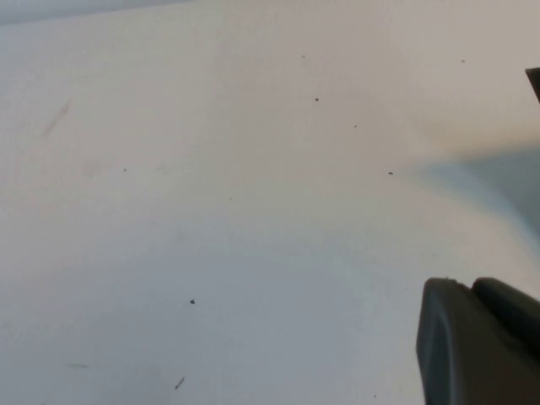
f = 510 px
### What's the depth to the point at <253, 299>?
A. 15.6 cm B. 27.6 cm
B

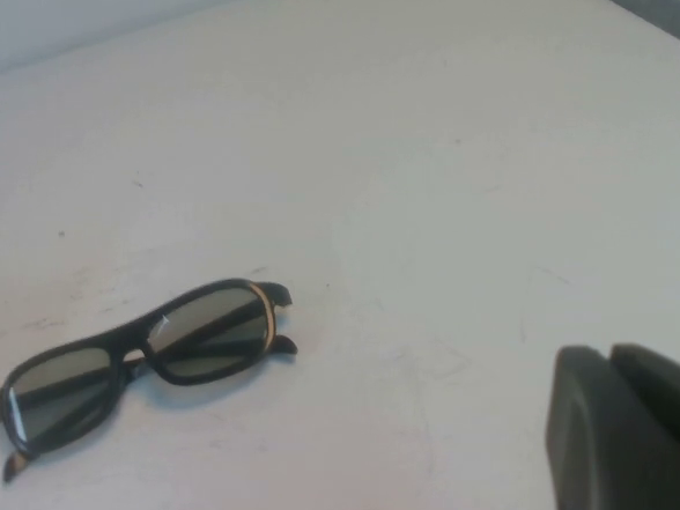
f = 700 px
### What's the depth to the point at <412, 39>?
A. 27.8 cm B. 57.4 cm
B

